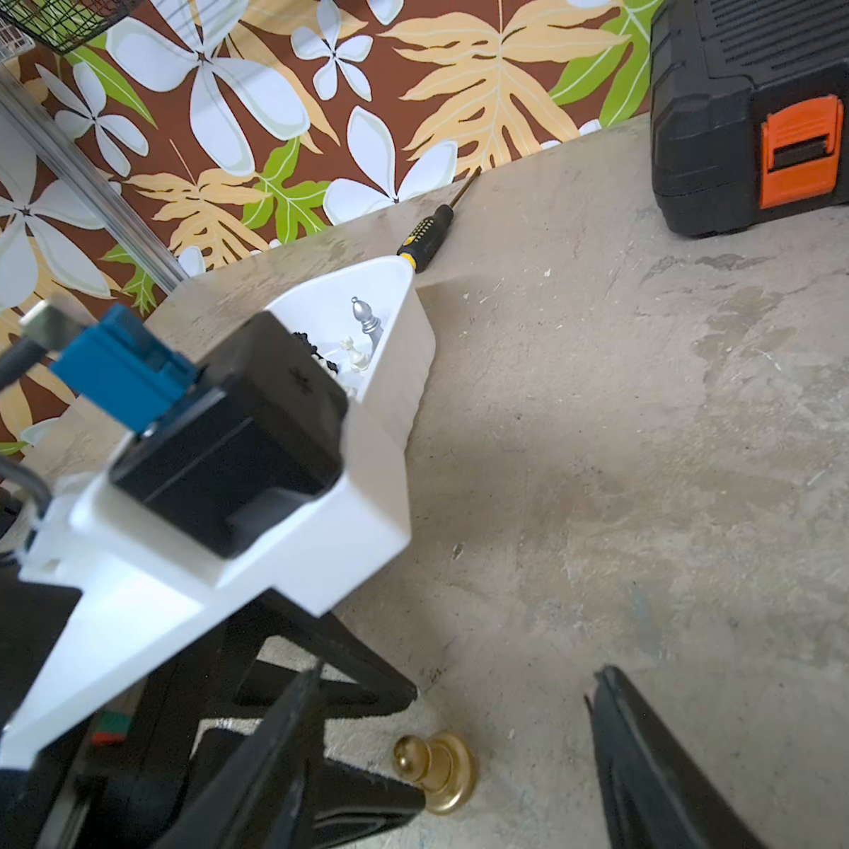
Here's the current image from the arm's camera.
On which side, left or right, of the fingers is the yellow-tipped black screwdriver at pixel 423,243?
left
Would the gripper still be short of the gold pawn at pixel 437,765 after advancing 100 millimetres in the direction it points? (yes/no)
no
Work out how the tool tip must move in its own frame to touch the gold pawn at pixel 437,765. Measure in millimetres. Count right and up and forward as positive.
(-8, -100, 44)
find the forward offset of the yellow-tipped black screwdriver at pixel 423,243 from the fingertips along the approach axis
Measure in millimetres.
420
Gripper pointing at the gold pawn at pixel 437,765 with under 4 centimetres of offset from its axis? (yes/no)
no
